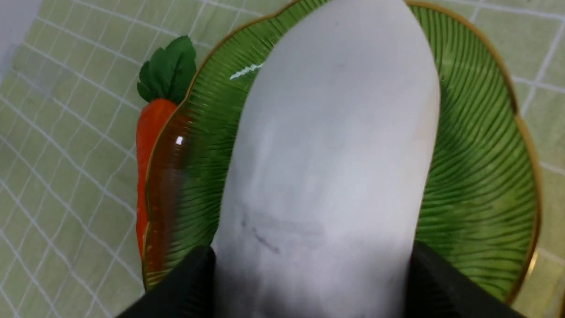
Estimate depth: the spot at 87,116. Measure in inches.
17.9 in
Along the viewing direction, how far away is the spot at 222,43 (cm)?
31.2 cm
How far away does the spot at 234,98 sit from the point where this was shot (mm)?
325 mm
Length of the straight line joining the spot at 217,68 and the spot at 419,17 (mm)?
150 mm
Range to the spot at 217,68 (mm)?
318 mm
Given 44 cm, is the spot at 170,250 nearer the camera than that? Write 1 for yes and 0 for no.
1
